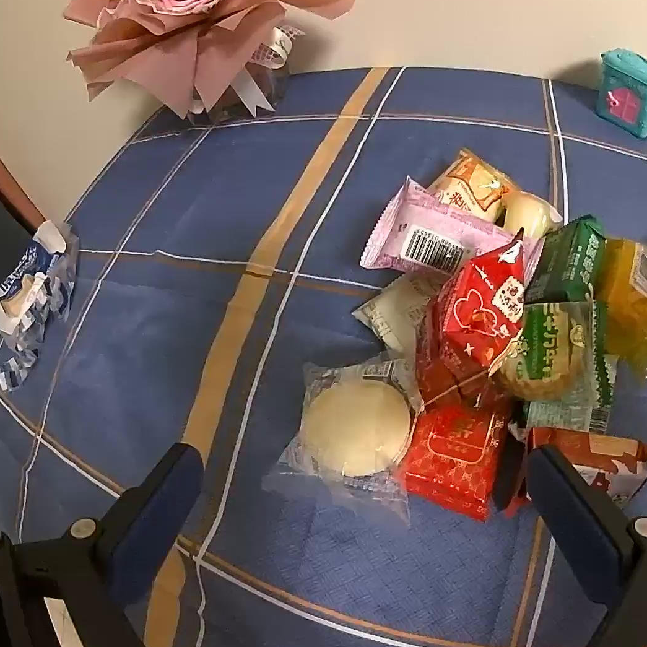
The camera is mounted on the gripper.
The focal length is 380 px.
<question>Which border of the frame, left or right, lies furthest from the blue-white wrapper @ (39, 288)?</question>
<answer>Right.</answer>
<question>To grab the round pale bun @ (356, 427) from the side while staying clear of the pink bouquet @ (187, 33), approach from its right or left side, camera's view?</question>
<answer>Right.</answer>
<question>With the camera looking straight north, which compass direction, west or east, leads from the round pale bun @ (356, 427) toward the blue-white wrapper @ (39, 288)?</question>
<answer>West.</answer>
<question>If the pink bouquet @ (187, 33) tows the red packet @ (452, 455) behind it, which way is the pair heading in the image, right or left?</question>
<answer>Left.</answer>
